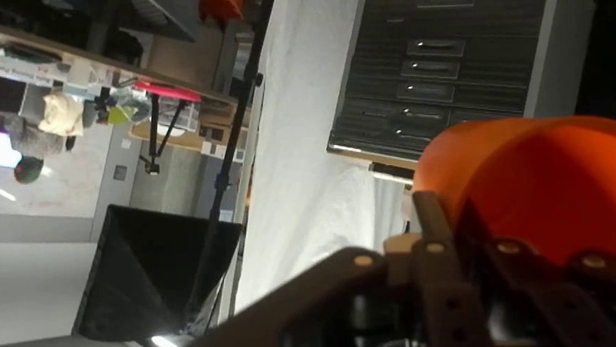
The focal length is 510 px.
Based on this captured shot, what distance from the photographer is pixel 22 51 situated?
2.102m

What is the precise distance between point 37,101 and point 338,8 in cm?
186.6

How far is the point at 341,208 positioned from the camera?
2073mm

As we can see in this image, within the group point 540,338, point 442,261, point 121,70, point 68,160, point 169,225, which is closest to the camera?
point 540,338

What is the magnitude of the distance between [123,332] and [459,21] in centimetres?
127.5

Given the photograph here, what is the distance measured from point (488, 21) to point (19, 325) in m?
4.893

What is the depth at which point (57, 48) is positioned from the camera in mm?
1999

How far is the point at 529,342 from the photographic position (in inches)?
3.74

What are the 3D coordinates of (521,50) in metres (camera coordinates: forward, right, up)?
(1.381, 0.594, 0.340)

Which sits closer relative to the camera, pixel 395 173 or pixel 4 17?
pixel 395 173

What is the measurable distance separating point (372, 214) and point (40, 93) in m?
1.908

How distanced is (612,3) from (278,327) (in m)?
1.893

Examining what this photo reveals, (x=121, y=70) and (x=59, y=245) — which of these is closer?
(x=121, y=70)

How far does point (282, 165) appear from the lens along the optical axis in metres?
1.808

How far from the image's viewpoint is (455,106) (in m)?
1.458

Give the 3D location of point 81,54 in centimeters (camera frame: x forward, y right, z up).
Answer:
(202.4, -86.0, 45.6)

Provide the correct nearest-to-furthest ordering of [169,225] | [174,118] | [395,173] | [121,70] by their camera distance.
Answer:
[169,225] → [395,173] → [121,70] → [174,118]

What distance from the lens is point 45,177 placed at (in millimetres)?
4652

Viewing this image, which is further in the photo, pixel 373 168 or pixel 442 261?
pixel 373 168

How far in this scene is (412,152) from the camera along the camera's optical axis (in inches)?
59.87

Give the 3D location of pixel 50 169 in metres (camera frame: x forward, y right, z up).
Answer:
(4.658, -2.236, 0.033)

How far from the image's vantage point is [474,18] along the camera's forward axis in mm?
1506

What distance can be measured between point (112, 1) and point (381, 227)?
5.341 ft
